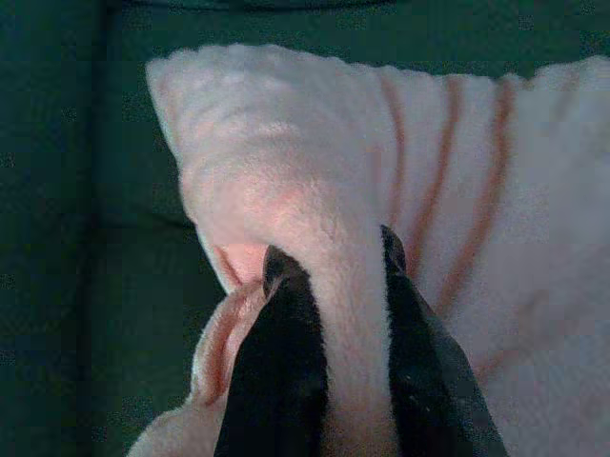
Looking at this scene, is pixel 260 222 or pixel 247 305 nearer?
pixel 260 222

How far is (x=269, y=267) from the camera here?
76 millimetres

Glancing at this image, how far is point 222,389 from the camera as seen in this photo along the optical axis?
96mm

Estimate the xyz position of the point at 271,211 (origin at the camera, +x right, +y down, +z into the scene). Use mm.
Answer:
(-7, -3, 72)

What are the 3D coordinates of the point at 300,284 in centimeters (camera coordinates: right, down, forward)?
(-0.2, 0.9, 6.5)

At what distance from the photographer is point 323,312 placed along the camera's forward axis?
0.201ft

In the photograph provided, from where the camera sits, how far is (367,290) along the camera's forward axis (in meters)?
0.062

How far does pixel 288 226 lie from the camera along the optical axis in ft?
0.226

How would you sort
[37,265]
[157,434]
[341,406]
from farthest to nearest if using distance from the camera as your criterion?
[37,265] > [157,434] > [341,406]

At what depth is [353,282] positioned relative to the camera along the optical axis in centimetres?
6.2

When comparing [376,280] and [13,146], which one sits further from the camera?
[13,146]

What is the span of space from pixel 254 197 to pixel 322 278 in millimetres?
24

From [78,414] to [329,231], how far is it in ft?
0.754

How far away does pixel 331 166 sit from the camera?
8.1cm

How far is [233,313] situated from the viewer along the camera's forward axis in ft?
0.339

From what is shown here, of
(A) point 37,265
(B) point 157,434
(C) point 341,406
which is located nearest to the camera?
(C) point 341,406

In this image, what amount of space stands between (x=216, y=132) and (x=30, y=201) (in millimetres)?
179

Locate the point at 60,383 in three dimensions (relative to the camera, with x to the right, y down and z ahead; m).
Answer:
(-0.136, 0.084, 0.210)

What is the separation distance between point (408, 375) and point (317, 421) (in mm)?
15

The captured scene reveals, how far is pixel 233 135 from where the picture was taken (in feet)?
0.339

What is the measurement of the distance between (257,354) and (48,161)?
0.849ft

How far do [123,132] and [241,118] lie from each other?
0.252m
